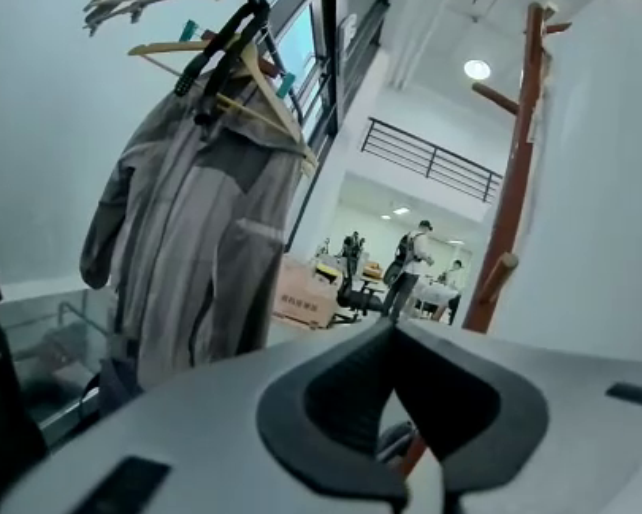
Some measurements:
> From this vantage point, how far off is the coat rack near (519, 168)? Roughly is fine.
22 centimetres
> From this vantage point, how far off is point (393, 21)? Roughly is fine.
240 centimetres
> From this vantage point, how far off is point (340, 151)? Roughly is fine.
348 centimetres
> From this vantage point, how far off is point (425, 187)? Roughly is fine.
446 centimetres
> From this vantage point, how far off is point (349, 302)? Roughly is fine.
286 centimetres
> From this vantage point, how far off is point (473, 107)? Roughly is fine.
404 centimetres
